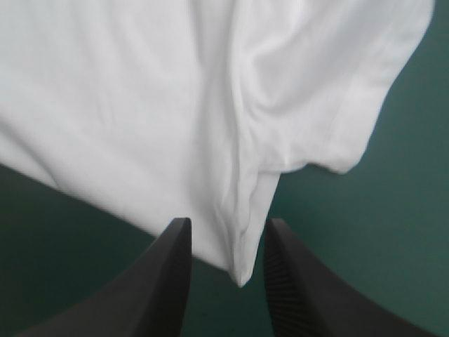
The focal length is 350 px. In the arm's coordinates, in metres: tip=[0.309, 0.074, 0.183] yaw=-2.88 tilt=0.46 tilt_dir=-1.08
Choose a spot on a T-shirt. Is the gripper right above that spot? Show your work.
T-shirt: pixel (159, 111)
Spot straight below the gripper: (240, 218)
Offset right in the picture ≈ -0.054 m
Offset up in the picture ≈ 0.065 m
Picture right, in the arm's axes = (cos(yaw), sin(yaw)) = (cos(-2.88), sin(-2.88)) = (-0.966, -0.259)
Picture up, in the arm's axes = (-sin(yaw), cos(yaw)) = (0.259, -0.966)
Move = offset right × picture right + offset up × picture up = -0.054 × (-0.966, -0.259) + 0.065 × (0.259, -0.966) = (0.069, -0.049) m
Goal = tip + move = (0.309, 0.074) + (0.069, -0.049) = (0.378, 0.025) m
Distance to move = √(0.069² + (-0.049)²) = 0.085 m
Lined up (within 0.02 m)? 0.085 ≥ 0.02, so no
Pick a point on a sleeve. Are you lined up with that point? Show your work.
Sleeve: pixel (321, 61)
Spot straight below the gripper: (240, 218)
Offset right in the picture ≈ 0.046 m
Offset up in the picture ≈ 0.093 m
Picture right, in the arm's axes = (cos(yaw), sin(yaw)) = (cos(-2.88), sin(-2.88)) = (-0.966, -0.259)
Picture up, in the arm's axes = (-sin(yaw), cos(yaw)) = (0.259, -0.966)
Move = offset right × picture right + offset up × picture up = 0.046 × (-0.966, -0.259) + 0.093 × (0.259, -0.966) = (-0.020, -0.102) m
Goal = tip + move = (0.309, 0.074) + (-0.020, -0.102) = (0.289, -0.028) m
Distance to move = √((-0.020)² + (-0.102)²) = 0.104 m
Lined up (within 0.02 m)? 0.104 ≥ 0.02, so no
